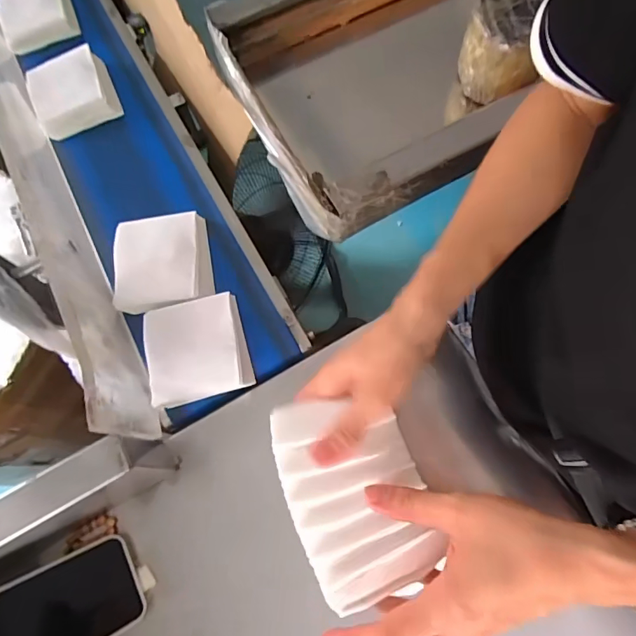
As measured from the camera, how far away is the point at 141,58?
61.0cm

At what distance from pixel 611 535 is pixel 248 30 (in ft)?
1.898

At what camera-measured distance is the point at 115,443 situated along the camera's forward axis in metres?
0.332

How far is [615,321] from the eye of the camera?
225mm

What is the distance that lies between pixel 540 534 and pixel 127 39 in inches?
28.75

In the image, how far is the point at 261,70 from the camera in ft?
1.818

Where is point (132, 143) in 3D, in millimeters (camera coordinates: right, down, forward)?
(-234, -221, 564)

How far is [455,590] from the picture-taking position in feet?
0.840

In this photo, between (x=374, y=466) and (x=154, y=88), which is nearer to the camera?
(x=374, y=466)

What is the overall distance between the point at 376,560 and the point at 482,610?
78mm

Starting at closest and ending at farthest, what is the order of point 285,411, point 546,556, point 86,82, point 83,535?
point 546,556, point 285,411, point 83,535, point 86,82

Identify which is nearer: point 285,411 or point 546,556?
point 546,556

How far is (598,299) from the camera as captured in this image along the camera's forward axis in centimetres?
23.4

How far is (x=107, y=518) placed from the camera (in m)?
0.406

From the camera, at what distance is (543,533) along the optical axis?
0.249 meters

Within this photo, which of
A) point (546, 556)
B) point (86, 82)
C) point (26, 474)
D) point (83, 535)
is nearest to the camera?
point (546, 556)

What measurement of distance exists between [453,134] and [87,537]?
50.5 cm

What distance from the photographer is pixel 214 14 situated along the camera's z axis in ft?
1.641

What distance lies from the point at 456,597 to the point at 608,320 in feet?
0.571

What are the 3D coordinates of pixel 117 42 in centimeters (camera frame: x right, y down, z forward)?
(-27.4, -37.7, 61.2)

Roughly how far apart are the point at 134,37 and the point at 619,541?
2.493ft

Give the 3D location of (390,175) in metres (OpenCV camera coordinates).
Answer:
(0.068, -0.134, 0.418)
